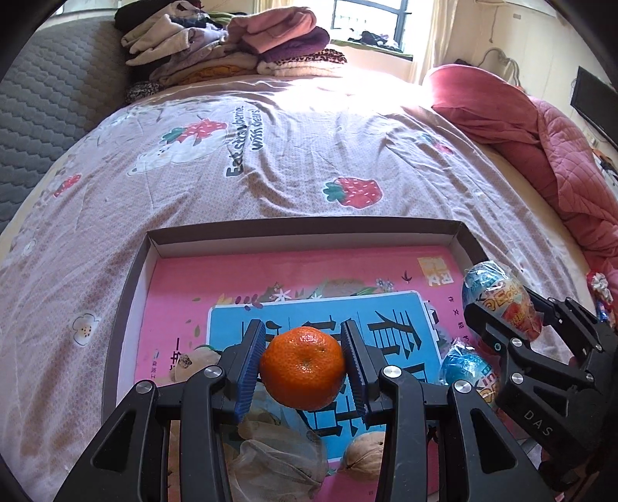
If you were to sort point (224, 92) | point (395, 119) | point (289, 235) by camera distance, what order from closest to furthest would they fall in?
point (289, 235)
point (395, 119)
point (224, 92)

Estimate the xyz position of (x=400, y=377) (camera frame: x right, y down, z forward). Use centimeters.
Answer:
(3.4, 4.0, 7.3)

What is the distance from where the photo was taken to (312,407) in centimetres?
9.3

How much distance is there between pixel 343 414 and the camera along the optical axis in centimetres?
12.5

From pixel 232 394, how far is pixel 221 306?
103 mm

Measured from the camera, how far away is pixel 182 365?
108 millimetres

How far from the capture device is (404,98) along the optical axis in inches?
21.96

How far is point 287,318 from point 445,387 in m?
0.114

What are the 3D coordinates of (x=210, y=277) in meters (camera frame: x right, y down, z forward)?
(-0.075, 0.010, 0.179)

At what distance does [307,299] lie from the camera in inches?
6.83

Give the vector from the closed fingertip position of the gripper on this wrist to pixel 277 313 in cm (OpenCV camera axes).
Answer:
(-1.9, 0.0, 3.5)

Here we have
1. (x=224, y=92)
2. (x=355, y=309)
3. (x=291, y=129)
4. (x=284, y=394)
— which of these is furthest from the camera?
(x=224, y=92)

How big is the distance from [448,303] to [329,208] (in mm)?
149

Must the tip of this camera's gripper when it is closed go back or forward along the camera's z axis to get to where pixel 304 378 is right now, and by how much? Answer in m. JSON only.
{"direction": "back", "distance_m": 0.043}

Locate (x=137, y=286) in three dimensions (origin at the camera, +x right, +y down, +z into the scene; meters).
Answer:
(-0.130, 0.017, 0.151)

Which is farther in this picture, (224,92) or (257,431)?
(224,92)

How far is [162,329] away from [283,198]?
0.169 metres

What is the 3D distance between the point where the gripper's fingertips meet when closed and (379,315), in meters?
0.067

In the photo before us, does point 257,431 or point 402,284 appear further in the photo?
point 402,284

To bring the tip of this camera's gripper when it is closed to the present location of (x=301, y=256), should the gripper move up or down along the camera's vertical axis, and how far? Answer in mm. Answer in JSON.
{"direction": "up", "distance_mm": 41}

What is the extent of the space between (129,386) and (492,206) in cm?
48.0

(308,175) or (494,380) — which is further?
(308,175)

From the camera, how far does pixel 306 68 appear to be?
0.714 m

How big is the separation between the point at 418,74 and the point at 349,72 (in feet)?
5.944

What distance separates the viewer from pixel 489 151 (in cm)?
45.4

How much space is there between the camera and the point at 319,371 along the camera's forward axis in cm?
9.0

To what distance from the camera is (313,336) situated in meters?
0.101
